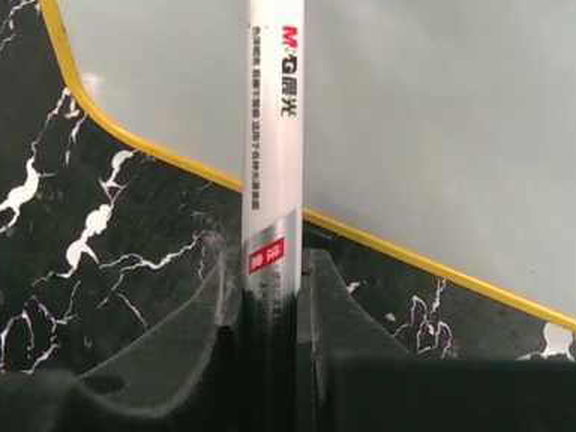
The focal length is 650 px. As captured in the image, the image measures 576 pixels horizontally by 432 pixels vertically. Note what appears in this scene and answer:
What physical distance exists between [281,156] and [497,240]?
4.14 inches

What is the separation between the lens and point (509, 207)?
0.176 m

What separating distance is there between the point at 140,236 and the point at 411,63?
14.8 centimetres

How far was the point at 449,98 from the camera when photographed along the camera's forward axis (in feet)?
0.497

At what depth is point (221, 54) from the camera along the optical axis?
174 mm

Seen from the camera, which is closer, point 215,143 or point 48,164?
point 215,143

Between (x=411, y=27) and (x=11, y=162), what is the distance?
0.191 m

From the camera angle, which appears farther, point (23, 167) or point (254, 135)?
point (23, 167)

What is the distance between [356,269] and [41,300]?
129 mm

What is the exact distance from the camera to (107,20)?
18.2 centimetres

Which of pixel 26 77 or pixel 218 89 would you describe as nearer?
pixel 218 89

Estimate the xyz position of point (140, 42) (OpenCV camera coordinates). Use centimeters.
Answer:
(-4.2, -4.9, 18.3)

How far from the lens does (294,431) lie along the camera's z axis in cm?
4.6

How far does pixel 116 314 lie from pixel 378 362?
0.242 meters

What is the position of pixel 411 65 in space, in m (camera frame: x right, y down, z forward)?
(0.029, -0.035, 0.148)

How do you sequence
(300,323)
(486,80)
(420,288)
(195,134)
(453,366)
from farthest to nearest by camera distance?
1. (420,288)
2. (195,134)
3. (486,80)
4. (300,323)
5. (453,366)

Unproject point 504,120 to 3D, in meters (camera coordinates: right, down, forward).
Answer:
(0.051, -0.022, 0.150)

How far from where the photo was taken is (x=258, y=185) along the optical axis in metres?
0.109

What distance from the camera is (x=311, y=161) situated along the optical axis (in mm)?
197

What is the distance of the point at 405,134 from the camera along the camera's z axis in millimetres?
169

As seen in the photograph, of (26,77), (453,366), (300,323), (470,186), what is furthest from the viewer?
(26,77)

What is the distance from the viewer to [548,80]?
0.135 m
